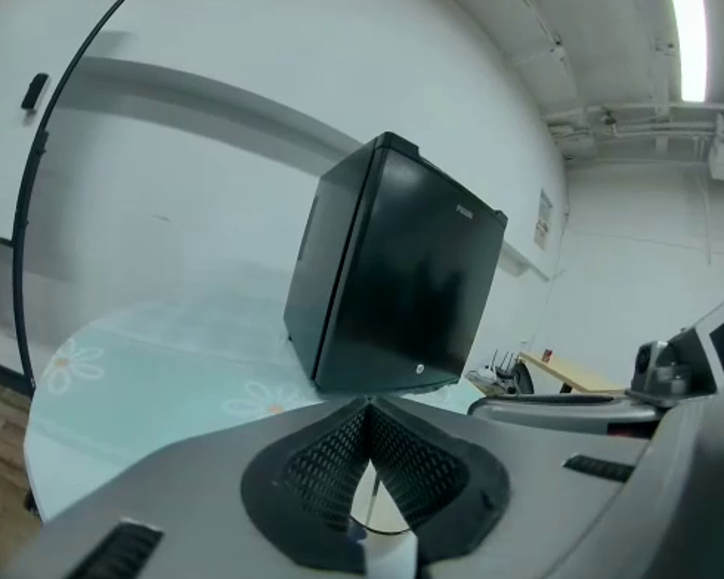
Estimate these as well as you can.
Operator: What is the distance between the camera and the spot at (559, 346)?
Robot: 76.4 in
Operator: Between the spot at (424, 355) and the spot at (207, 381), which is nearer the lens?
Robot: The spot at (207, 381)
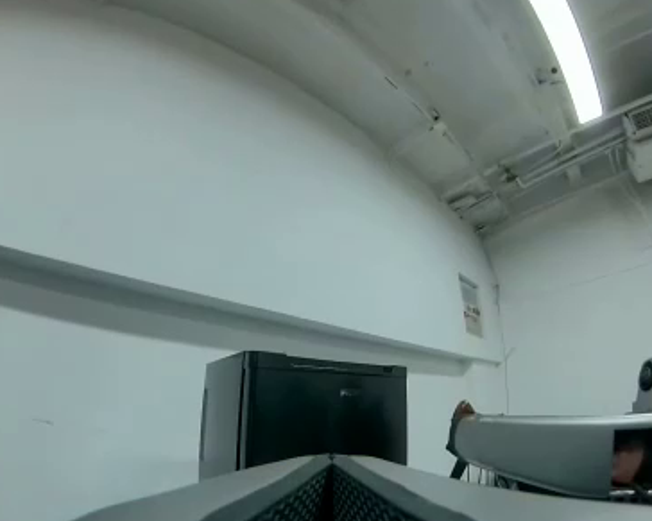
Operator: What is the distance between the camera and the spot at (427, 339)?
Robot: 62.0 in
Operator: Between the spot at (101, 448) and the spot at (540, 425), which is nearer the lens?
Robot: The spot at (540, 425)
